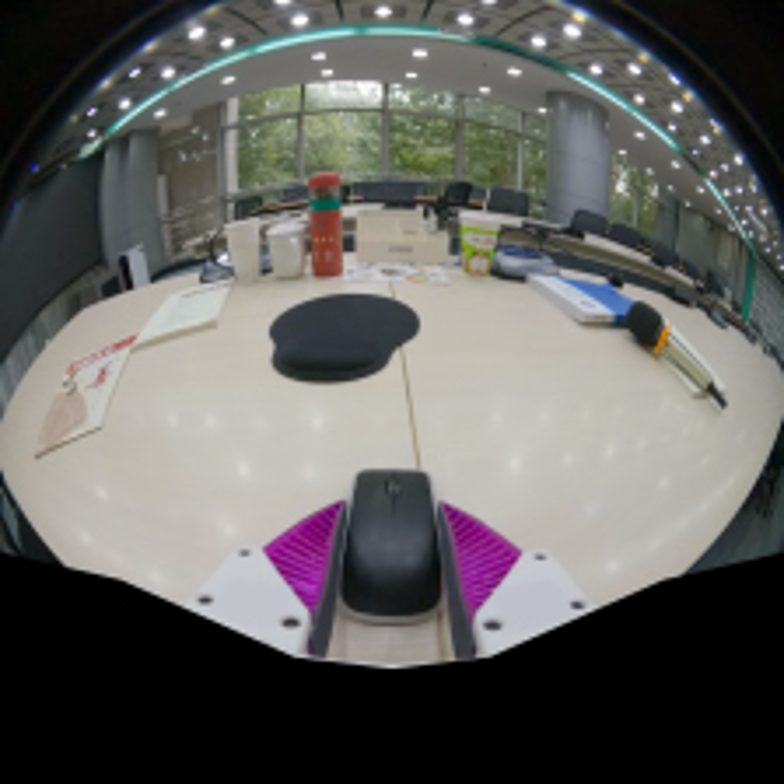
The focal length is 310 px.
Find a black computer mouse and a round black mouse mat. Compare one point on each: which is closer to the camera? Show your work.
Black computer mouse: pixel (390, 533), depth ≈ 13.4 cm
Round black mouse mat: pixel (344, 334), depth ≈ 38.3 cm
Compare the depths: 13.4 < 38.3
Closer: black computer mouse
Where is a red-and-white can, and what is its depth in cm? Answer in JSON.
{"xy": [327, 239], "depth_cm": 54.0}
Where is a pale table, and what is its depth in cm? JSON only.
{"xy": [526, 421], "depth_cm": 27.4}
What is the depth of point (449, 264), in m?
0.689
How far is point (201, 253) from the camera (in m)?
1.558
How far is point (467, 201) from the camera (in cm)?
261.8
